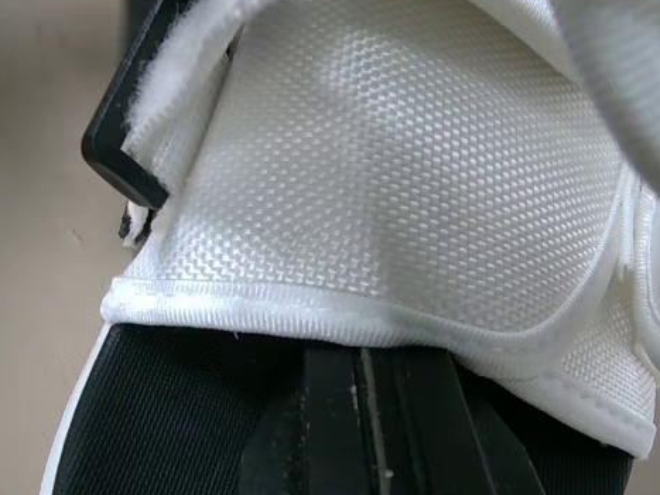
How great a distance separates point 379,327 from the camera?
71mm

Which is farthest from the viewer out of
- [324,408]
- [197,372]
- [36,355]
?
[36,355]

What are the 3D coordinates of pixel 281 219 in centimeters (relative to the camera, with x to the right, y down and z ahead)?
(-0.7, -0.4, 7.6)

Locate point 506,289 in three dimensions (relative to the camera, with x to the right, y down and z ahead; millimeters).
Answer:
(25, 6, 80)

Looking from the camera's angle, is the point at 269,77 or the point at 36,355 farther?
the point at 36,355

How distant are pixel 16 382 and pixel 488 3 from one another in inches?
4.94

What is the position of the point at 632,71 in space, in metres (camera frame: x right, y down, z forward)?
(0.038, -0.022, 0.071)

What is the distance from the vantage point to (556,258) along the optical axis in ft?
0.281

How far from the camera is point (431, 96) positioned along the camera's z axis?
8.0cm

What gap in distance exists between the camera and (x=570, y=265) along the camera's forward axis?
87mm

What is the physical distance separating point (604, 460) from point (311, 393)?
0.065 m

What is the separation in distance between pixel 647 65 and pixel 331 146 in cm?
4.1

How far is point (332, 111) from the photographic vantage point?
78 mm

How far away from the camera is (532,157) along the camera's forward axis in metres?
0.087

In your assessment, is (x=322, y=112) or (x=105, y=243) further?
(x=105, y=243)

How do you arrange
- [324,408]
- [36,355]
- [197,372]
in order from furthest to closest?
[36,355], [197,372], [324,408]

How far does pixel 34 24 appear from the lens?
0.180 m

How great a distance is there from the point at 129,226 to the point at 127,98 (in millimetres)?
77

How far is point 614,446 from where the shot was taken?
9.8 cm

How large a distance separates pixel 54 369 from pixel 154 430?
0.060 metres

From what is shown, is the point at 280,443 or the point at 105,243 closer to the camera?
the point at 280,443

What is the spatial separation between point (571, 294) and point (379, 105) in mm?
42

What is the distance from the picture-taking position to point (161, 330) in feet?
0.278
